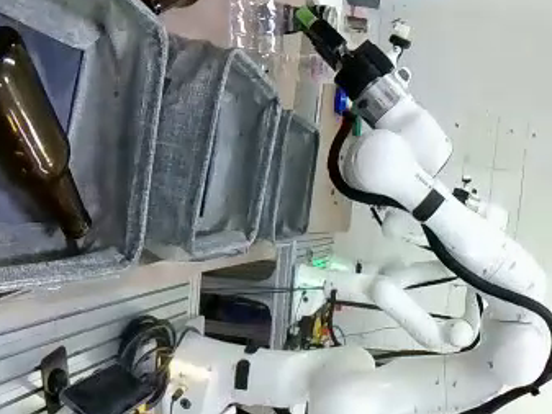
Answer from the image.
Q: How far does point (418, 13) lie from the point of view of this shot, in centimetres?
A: 322.3 cm from the camera.
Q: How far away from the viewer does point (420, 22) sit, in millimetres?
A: 3222 mm or so.
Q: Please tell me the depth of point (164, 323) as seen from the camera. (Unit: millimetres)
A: Around 1012 mm.
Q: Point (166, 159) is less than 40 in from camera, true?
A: Yes
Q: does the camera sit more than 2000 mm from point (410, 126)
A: No
